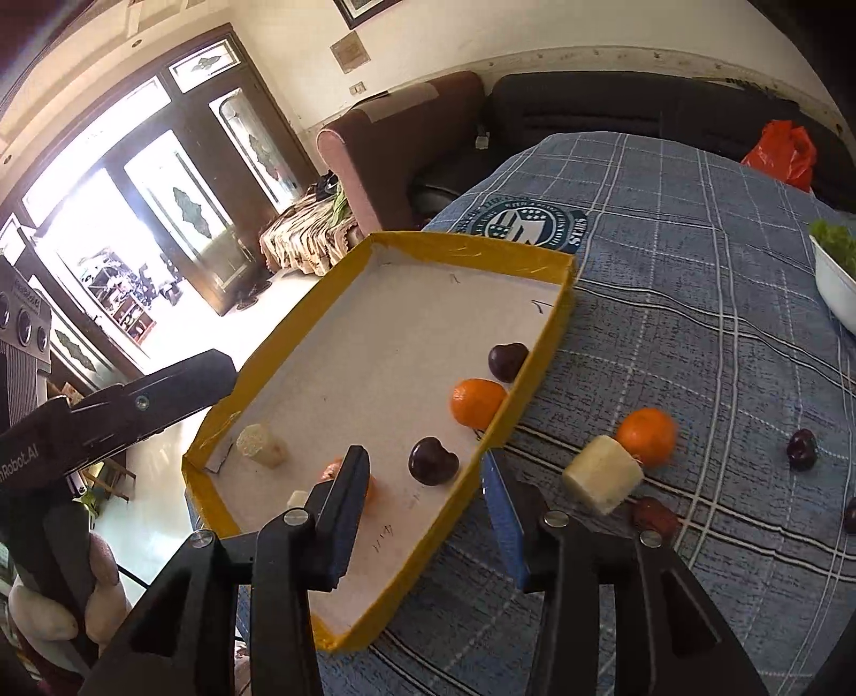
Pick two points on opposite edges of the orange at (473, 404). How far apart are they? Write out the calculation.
Real span ≈ 3.1 cm
Edges: (463, 425), (486, 380)
Span in pixels = √((486 - 463)² + (425 - 380)²) = 51 px
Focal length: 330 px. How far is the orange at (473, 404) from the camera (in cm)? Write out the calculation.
Distance from the camera = focal length × real span / span in pixels = 330 × 3.1 / 51 = 20.1 cm
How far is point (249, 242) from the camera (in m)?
2.566
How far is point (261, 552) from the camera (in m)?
0.060
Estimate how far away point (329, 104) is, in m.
1.974
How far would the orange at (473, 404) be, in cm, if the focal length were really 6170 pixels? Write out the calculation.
Distance from the camera = focal length × real span / span in pixels = 6170 × 3.1 / 51 = 375.0 cm
